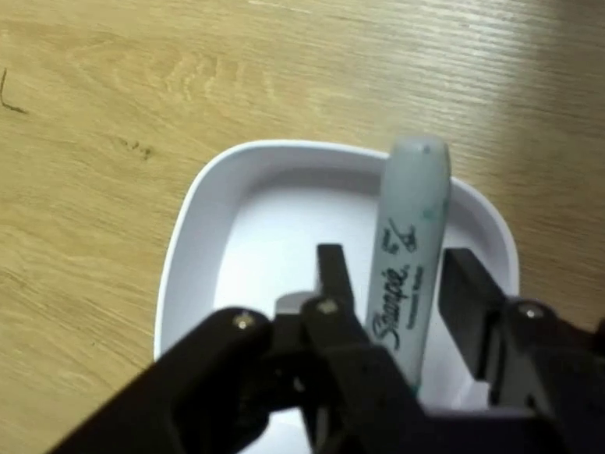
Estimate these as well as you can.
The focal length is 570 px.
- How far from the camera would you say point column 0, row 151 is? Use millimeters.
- Approximately 408 millimeters.
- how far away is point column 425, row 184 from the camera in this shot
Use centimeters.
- 16.2 centimeters or so.
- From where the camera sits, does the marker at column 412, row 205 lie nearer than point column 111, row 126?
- yes
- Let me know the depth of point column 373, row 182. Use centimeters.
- It's roughly 32.7 centimeters from the lens.
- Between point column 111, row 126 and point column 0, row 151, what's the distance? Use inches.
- They're about 3.8 inches apart.
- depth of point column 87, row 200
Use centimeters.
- Roughly 38.8 centimeters.
